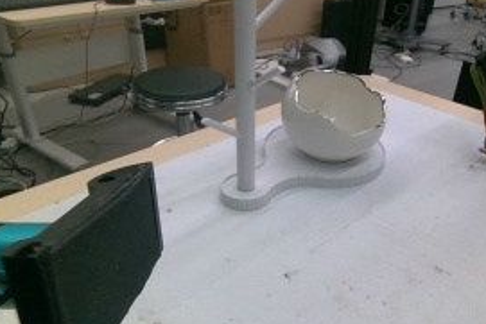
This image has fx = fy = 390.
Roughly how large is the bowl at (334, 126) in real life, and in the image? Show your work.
Actual size ≈ 13.4 cm
Opposite edges: (282, 116), (384, 116)
Size in pixels = 384 − 282 = 102 px
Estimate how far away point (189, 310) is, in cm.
32.0
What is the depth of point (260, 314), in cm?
32.2
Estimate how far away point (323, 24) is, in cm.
349.6
